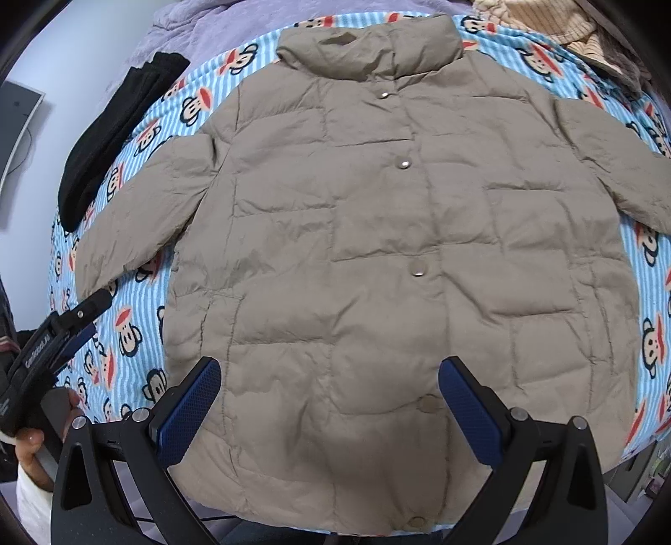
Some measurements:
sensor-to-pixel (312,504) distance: 17 cm
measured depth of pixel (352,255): 20 cm
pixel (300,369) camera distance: 20 cm
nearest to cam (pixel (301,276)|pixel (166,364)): pixel (301,276)
